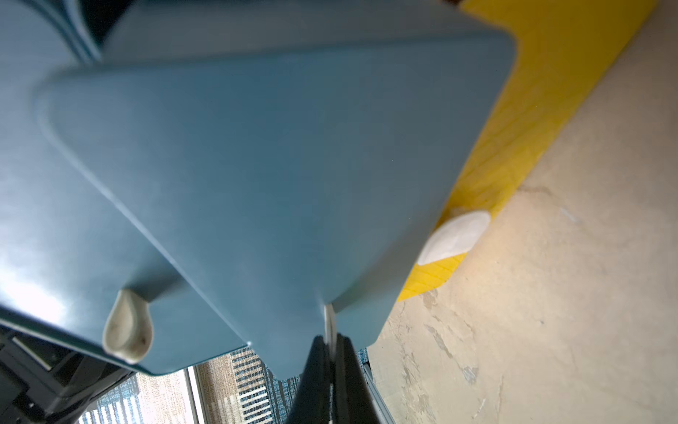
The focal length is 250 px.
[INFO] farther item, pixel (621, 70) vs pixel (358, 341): pixel (358, 341)
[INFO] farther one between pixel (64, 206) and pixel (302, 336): pixel (302, 336)
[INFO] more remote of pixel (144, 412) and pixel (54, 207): pixel (144, 412)
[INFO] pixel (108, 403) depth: 511 millimeters
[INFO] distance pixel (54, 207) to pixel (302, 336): 94 millimeters
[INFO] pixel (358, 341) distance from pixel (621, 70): 156 millimeters
